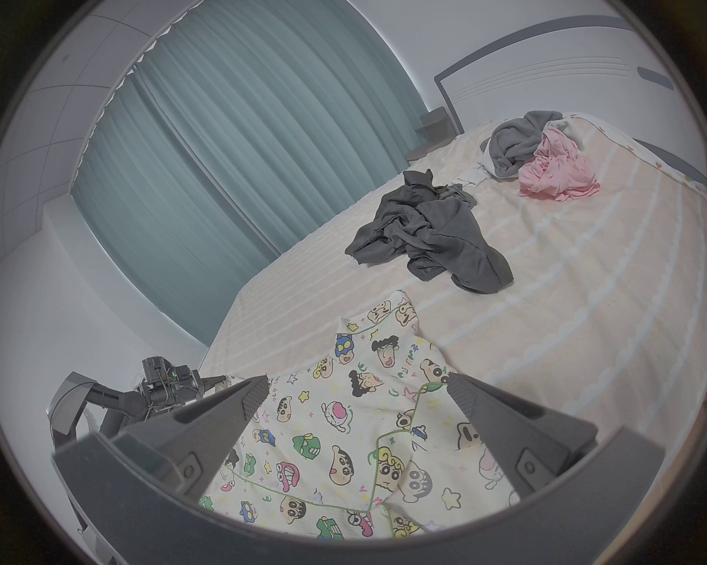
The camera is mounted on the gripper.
What's the distance to the point at <254, 176> from the camera position?
[A] 239.8 cm [B] 121.1 cm
-> B
Which has the larger distance to the camera, the point at <439, 434> or the point at <483, 286>?
[A] the point at <483, 286> [B] the point at <439, 434>
-> A
Tell me if the point at <383, 211> is beyond 20 cm from the camera.
[A] No [B] Yes
-> B
Estimate the distance between the camera and the point at <373, 366>.
[A] 26.5 cm [B] 13.1 cm
-> A
Who's farther from the camera here, the point at <402, 231> or the point at <429, 354>?
[A] the point at <429, 354> [B] the point at <402, 231>
-> B
distance from the point at <402, 231> to the point at <483, 286>?
[A] 13.5 cm [B] 8.9 cm [C] 5.9 cm [D] 20.5 cm
-> D
In three-dimensional space, how far apart are the point at <383, 211> and the point at <373, 366>?
[A] 69.6 cm [B] 32.9 cm
-> B
